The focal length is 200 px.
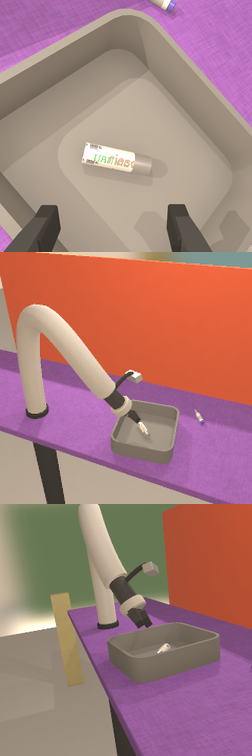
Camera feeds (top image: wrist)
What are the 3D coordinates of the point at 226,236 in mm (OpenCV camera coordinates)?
(95, 104, 185)

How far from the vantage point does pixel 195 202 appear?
8.86 inches

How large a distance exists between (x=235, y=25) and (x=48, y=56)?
30.7 centimetres

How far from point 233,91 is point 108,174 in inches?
8.50

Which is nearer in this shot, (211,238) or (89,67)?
(211,238)

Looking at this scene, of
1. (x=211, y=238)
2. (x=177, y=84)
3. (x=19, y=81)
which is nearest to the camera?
(x=19, y=81)

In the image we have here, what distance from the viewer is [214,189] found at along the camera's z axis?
235 mm

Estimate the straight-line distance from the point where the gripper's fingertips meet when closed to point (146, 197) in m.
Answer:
0.093

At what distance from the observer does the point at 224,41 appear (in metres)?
0.304

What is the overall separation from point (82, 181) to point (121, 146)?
0.055 metres

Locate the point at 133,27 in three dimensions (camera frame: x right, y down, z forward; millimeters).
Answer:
(8, -107, 214)

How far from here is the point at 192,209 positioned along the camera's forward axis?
222mm

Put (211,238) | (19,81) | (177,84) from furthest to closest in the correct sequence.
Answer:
(177,84) → (211,238) → (19,81)

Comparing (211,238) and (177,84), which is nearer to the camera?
(211,238)

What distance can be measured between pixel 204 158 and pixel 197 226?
0.254 feet

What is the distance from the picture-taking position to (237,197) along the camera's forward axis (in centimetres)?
21.9

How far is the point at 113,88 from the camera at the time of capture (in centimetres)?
23.4

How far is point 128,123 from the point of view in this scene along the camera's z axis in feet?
0.748

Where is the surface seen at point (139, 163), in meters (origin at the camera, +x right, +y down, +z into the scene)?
(0.013, 0.038, 0.198)

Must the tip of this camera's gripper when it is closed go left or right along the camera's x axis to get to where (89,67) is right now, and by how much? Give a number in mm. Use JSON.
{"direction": "left", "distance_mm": 35}

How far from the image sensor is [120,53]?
9.78 inches

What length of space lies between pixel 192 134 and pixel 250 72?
0.153 meters

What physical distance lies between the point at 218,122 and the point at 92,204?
0.162 meters

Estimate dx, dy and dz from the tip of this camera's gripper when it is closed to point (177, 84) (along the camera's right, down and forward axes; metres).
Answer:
(0.069, -0.108, 0.104)

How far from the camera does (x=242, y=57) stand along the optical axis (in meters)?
0.306

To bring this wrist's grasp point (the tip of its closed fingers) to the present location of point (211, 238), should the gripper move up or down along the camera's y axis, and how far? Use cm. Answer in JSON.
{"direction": "down", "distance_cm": 5.4}
